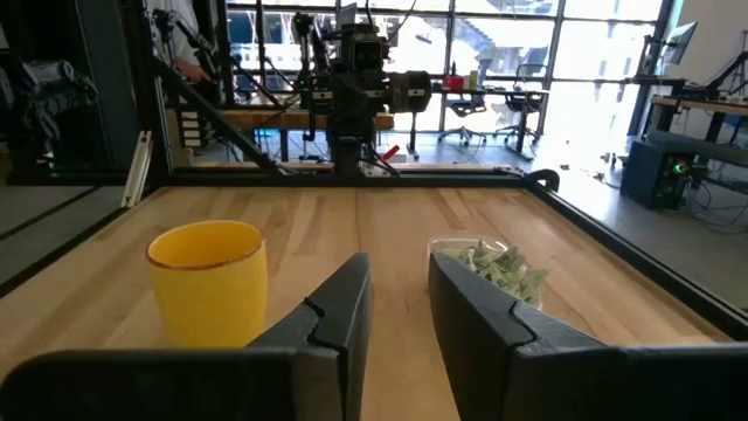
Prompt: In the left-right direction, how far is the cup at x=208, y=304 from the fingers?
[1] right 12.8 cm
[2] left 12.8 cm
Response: 2

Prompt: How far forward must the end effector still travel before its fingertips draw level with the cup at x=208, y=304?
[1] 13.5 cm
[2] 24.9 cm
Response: 1

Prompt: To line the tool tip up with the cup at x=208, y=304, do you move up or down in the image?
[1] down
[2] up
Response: 1

